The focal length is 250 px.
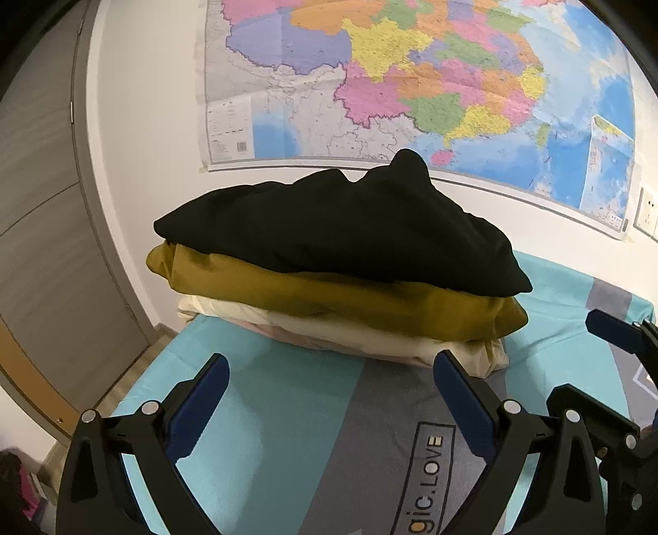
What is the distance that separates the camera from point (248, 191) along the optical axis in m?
0.326

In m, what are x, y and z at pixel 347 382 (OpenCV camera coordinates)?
(0.017, 0.096, 0.233)

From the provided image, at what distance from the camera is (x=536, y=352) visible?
0.772ft

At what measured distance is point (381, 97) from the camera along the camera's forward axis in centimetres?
32.9

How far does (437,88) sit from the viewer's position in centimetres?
28.6

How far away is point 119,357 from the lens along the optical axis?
0.983 m

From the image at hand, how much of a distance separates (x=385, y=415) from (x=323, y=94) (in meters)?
0.481

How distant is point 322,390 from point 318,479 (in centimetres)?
8.7

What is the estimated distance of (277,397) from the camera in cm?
21.8

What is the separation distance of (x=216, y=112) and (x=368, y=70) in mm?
351

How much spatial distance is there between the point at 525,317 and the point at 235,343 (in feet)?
1.044

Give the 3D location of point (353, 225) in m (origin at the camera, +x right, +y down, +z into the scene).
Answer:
(0.020, -0.051, 0.220)

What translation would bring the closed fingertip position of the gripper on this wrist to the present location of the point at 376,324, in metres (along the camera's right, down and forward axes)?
(0.038, -0.001, 0.076)

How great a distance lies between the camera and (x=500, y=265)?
0.190m

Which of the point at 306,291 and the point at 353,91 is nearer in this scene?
the point at 306,291

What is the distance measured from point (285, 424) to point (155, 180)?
81.8 centimetres

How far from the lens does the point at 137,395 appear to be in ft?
0.643

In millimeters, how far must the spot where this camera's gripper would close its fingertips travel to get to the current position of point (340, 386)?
117

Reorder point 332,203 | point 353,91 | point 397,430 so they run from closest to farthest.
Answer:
point 397,430, point 332,203, point 353,91

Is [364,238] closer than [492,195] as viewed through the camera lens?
Yes

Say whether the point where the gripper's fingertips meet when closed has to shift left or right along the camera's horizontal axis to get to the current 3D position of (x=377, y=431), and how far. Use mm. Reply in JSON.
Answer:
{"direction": "right", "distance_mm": 41}

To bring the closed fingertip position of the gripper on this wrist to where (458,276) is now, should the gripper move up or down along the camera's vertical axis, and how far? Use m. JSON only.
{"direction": "up", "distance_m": 0.040}

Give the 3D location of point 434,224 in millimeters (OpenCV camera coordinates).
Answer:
(93, -53, 208)

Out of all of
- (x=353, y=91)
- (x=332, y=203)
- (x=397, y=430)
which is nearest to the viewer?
(x=397, y=430)

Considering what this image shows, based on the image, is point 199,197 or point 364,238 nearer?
point 364,238

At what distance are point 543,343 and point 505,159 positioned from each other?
29.0cm

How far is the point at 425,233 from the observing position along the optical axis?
20.7 cm
